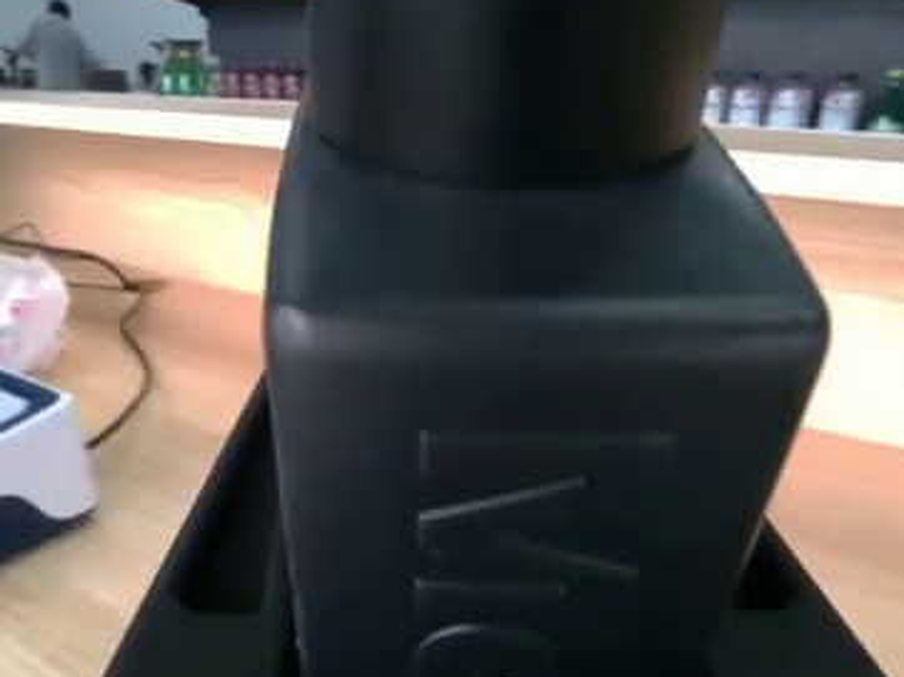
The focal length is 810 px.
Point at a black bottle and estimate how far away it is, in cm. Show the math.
Location: (545, 311)
Edges: (268, 353), (822, 353)
Size in pixels = 822 - 268 = 554 px
True size ≈ 3.7 cm
Depth = focal length * true size / size in pixels = 810 * 3.7 / 554 = 5.4 cm
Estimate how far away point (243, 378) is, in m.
0.602
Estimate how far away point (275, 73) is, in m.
2.454
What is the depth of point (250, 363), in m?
0.626
